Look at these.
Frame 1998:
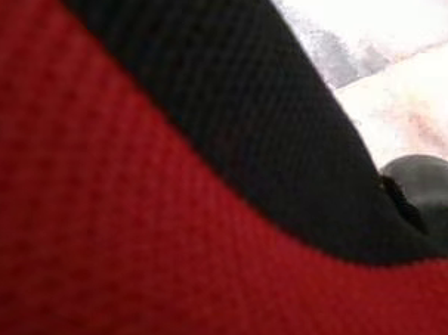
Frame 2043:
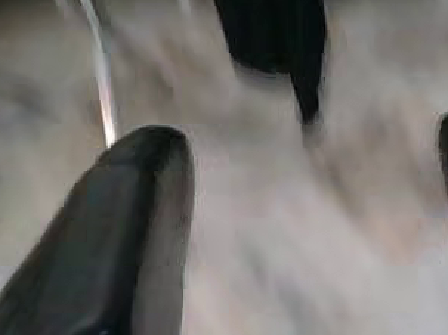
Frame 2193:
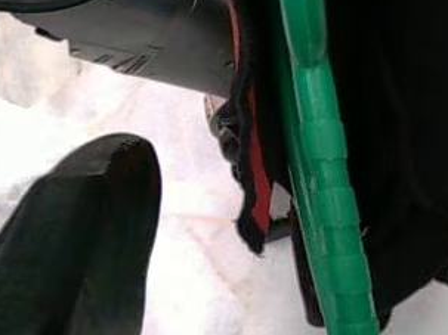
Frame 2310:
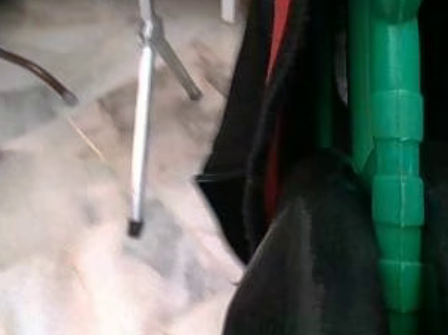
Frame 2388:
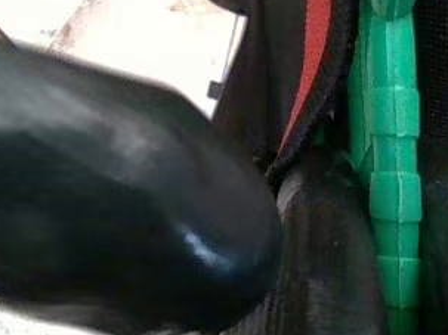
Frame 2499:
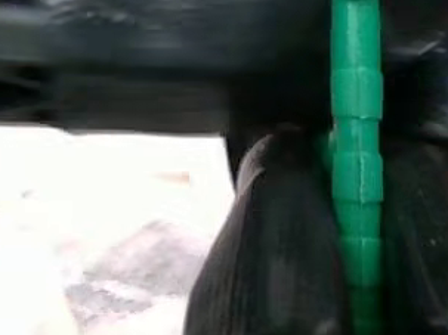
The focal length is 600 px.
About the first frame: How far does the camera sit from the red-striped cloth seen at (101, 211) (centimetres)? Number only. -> 5.4
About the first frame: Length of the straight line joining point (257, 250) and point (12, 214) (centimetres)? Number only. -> 2.8
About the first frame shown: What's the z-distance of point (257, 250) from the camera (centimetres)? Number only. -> 7.2
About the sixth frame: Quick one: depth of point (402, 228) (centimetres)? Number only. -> 6.1
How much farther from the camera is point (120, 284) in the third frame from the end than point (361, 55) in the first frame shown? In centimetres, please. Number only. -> 28.2
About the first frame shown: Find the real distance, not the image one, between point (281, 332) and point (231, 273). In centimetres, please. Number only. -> 0.9
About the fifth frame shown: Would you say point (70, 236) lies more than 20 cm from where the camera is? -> No
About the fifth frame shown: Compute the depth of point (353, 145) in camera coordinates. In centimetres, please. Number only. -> 7.2
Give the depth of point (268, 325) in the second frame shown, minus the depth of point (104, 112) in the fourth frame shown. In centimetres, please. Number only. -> -33.0
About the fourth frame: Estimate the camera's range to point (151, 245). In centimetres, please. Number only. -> 105.5
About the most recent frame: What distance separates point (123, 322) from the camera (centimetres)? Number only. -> 85.2
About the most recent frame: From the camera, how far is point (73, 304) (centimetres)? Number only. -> 87.1
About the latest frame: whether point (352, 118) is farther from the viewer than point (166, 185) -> No
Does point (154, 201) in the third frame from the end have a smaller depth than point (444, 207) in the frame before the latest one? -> No
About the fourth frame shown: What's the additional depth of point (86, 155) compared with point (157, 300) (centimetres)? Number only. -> 23.9
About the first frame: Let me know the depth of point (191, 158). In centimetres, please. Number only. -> 6.8
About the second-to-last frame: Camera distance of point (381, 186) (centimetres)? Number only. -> 6.5
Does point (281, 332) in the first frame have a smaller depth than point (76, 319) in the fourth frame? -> Yes
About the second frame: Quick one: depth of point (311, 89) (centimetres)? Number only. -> 105.7
